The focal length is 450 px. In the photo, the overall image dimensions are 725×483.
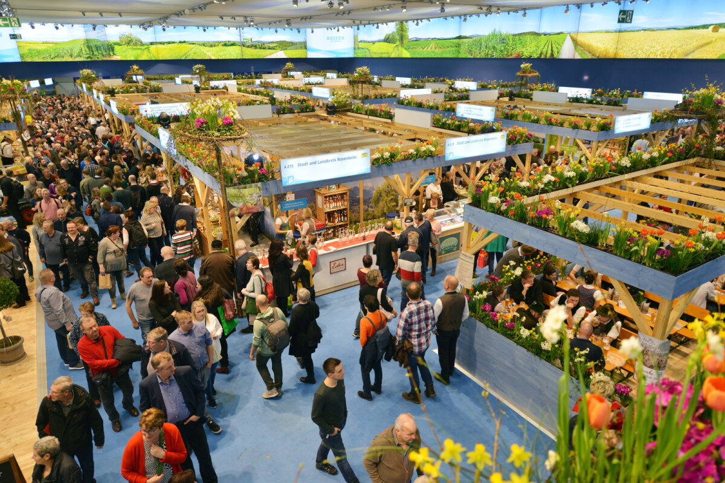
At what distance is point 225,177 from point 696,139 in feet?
26.5

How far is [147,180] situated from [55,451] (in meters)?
7.22

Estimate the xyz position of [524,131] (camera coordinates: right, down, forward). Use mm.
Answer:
(3434, -2342, 9609)

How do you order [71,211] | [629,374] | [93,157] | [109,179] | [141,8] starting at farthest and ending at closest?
[141,8] → [93,157] → [109,179] → [71,211] → [629,374]

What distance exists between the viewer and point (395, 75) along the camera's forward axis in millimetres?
33719

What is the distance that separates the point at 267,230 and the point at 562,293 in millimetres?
5706

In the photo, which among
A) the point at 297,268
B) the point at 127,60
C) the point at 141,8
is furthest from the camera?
the point at 127,60

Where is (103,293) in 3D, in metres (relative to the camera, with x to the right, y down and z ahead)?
(-4.30, 0.87, 7.52)

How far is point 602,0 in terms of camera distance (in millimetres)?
19484

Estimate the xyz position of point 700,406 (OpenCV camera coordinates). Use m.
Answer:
(0.88, 0.43, 1.18)

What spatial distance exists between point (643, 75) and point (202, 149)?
1930 cm

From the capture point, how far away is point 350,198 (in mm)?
9469

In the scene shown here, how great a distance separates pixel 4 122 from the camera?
50.2 ft

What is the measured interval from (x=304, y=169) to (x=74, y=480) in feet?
15.6

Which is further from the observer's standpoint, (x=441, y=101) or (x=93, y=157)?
(x=441, y=101)

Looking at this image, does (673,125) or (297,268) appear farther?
(673,125)

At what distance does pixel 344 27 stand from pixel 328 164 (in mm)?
32527

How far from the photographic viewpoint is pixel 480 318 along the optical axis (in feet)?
16.7

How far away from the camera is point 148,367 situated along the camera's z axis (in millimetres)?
4027

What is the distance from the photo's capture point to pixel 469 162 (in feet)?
30.9

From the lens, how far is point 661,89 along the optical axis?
18.6 metres

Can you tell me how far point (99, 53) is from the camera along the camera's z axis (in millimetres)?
31500

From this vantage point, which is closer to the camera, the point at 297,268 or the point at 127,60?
the point at 297,268
